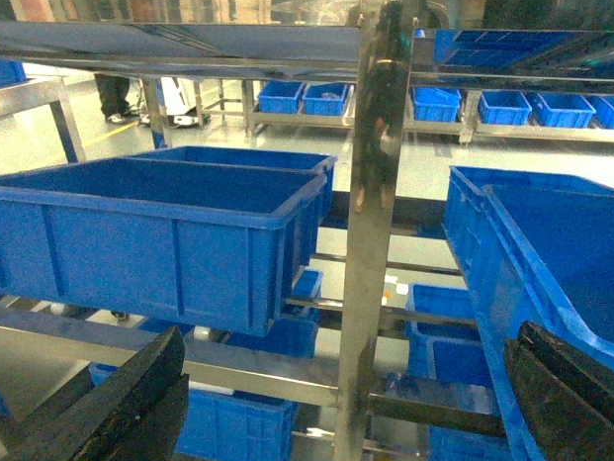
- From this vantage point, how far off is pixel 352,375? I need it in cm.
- ~44.4 cm.
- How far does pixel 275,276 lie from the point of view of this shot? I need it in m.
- ~0.523 m.
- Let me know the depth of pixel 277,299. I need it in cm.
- ~53.8 cm.
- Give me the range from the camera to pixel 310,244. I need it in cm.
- ~74.2 cm.
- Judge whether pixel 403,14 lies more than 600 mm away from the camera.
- No.
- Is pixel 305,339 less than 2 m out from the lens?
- Yes.
